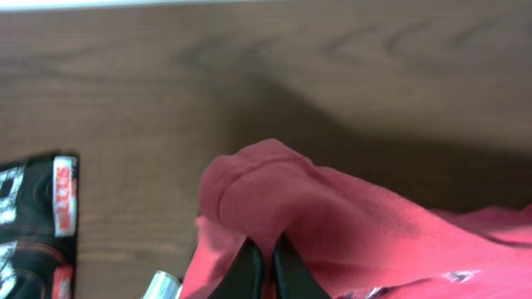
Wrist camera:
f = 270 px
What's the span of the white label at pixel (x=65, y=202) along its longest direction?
At its longest, the white label at pixel (x=65, y=202) measures roughly 9.0 cm.
